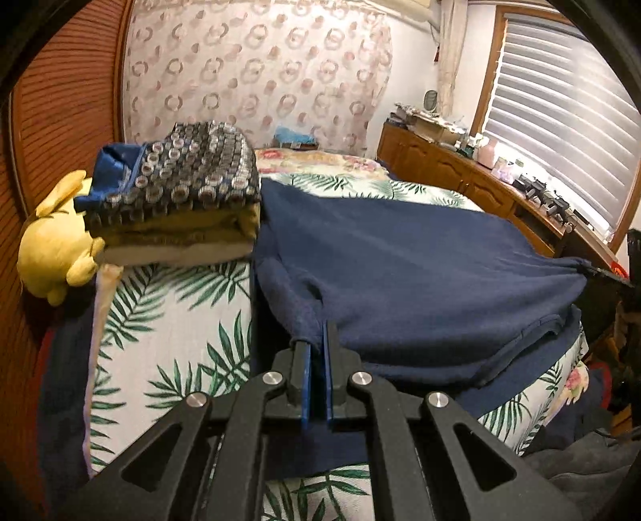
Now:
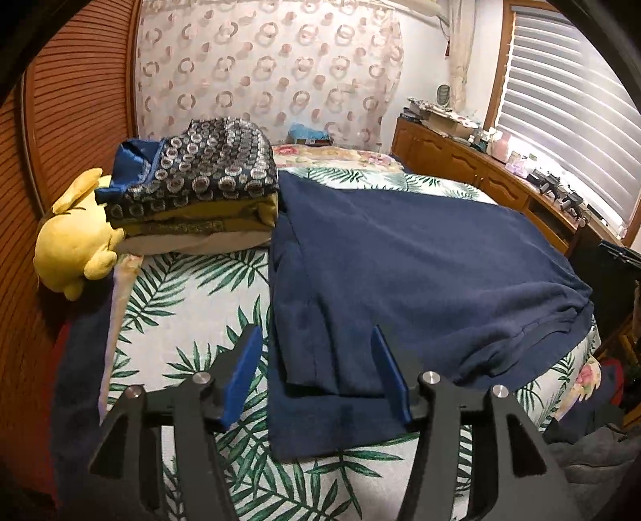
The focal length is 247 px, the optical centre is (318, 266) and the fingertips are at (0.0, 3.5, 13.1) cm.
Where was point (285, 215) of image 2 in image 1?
[267, 224]
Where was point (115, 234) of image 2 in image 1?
[96, 242]
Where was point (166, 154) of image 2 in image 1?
[147, 160]
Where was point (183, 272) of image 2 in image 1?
[163, 285]
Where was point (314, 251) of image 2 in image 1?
[298, 262]
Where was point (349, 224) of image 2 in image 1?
[333, 233]
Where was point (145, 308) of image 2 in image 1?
[125, 323]
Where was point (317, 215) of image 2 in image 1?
[300, 224]
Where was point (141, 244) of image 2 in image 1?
[120, 255]
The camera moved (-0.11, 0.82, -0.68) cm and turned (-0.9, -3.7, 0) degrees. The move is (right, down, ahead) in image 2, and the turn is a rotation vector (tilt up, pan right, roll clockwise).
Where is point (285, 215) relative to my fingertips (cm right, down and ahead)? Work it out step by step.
Match in image 1: (267, 224)
Lens distortion: small
With the camera's turn undone = (267, 224) rotated by (0.9, 3.7, 0) degrees = (283, 220)
Shift in y = 220 - 215 = 5 px, too small to triangulate
Depth by eye ≈ 26.4 cm
Right of the camera ≈ -3.7 cm
Down from the camera ≈ -5.6 cm
Offset = (right, down, depth) - fingertips = (-3.7, -5.6, 26.4) - (0.0, 3.5, 13.1) = (-3.7, -9.1, 13.3) cm
Would the fingertips close on that exact spot? no
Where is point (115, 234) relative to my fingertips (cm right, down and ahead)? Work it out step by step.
Match in image 1: (96, 242)
Lens distortion: too large to triangulate
Depth by eye ≈ 17.7 cm
Right of the camera ≈ -19.5 cm
Down from the camera ≈ -3.1 cm
Offset = (right, down, depth) - fingertips = (-19.5, -3.1, 17.7) - (0.0, 3.5, 13.1) = (-19.5, -6.6, 4.6) cm
Would the fingertips close on that exact spot? no
